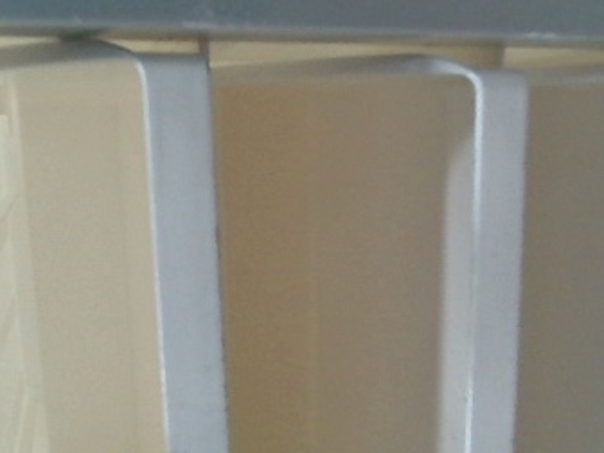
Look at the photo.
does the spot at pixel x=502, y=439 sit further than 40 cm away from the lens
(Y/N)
N
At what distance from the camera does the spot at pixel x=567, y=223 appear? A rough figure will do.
Approximately 20 cm.
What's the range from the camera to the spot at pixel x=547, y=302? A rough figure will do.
About 21 cm.
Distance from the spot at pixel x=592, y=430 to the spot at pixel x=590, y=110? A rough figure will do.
The distance is about 10 cm.
